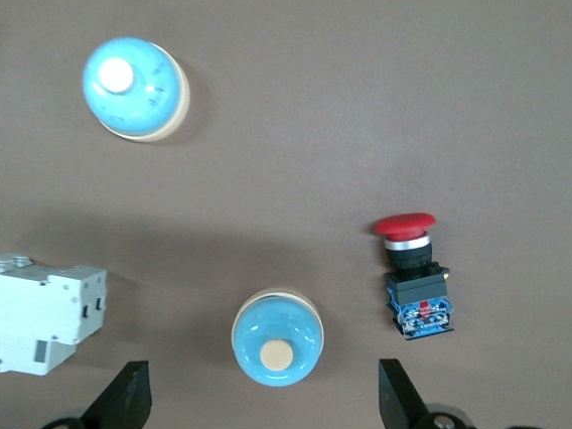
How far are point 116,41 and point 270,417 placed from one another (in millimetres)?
272

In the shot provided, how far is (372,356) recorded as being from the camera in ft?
0.910

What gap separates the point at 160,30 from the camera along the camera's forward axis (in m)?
0.266

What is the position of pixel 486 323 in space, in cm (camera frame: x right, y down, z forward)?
(14.4, 7.9, 27.5)

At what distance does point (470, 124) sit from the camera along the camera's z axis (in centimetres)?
26.8

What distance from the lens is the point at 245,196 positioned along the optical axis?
272mm

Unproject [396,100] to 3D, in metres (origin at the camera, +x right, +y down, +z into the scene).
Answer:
(0.075, -0.078, 0.267)

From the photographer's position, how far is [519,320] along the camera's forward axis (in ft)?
0.902

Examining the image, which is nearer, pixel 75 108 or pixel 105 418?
pixel 105 418

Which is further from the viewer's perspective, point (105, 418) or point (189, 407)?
point (189, 407)

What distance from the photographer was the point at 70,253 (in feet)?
0.900

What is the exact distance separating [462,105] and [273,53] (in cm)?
13.4

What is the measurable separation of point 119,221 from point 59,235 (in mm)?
44

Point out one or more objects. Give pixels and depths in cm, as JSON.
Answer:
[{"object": "cream button", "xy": [276, 344], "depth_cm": 23.7}]

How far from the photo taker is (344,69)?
0.266 metres

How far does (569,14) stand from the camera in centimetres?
26.3

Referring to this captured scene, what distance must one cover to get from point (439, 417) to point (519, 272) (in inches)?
8.26

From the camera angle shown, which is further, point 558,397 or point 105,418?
point 558,397
